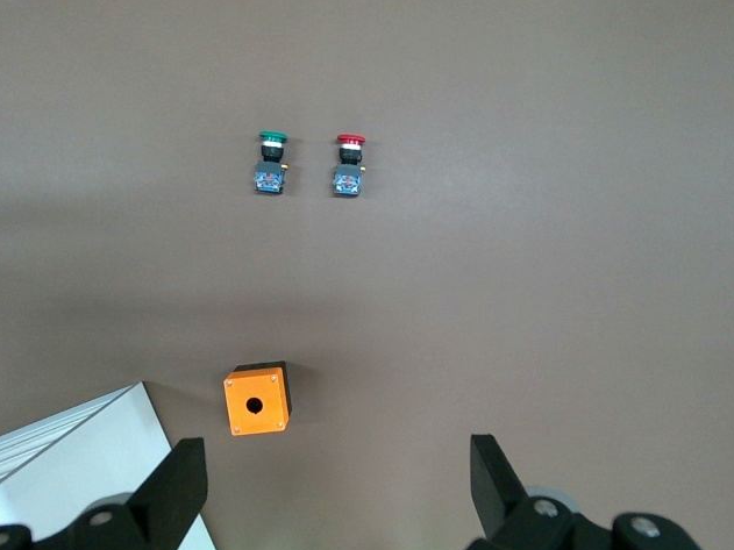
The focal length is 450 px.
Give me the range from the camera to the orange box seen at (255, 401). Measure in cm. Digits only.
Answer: 60.1
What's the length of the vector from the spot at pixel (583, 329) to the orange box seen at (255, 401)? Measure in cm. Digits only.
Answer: 47.4
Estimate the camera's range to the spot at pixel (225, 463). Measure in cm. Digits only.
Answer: 66.4
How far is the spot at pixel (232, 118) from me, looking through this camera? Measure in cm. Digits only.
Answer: 61.2
